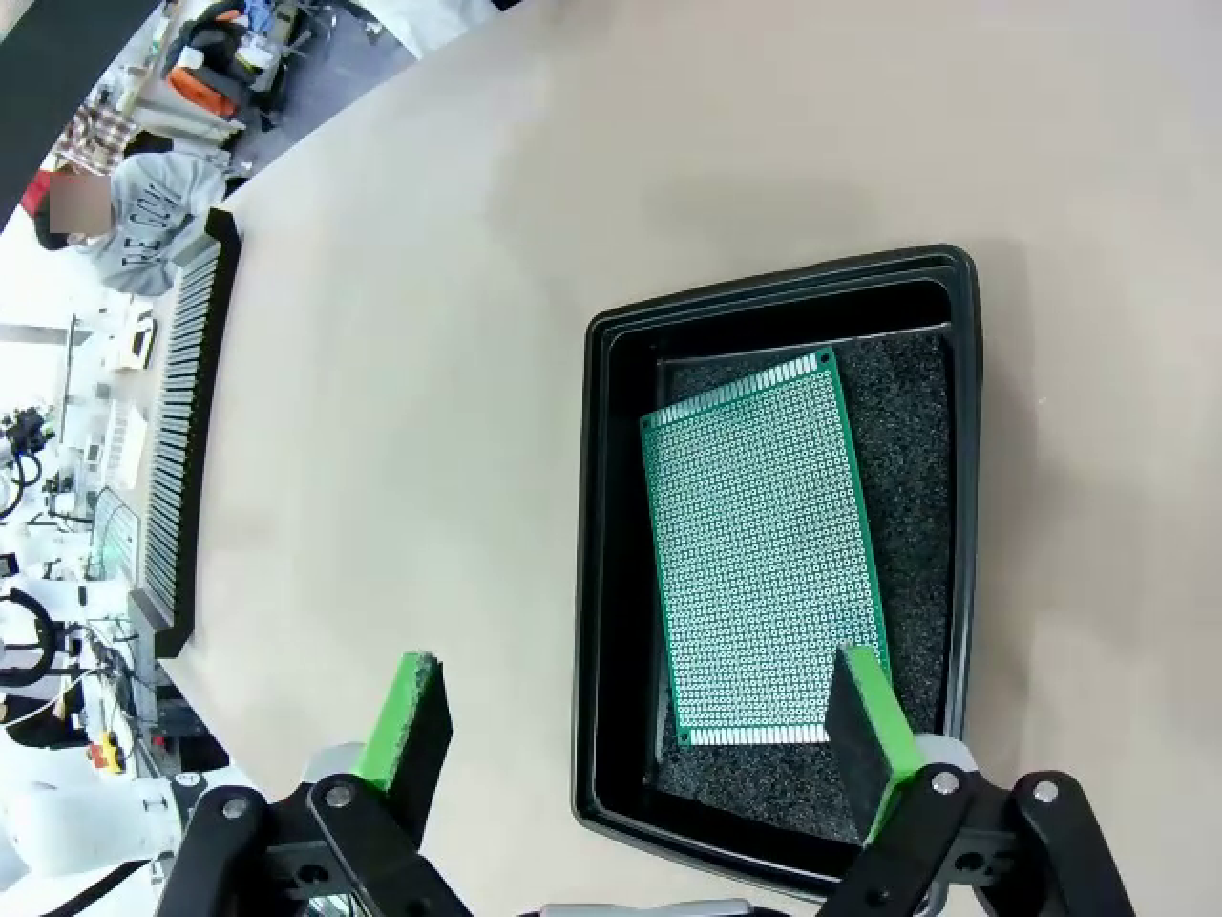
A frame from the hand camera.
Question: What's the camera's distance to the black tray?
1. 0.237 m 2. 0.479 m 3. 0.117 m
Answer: 1

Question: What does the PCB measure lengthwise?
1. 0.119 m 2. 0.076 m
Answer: 1

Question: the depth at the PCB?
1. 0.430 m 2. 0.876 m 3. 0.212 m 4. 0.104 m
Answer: 3

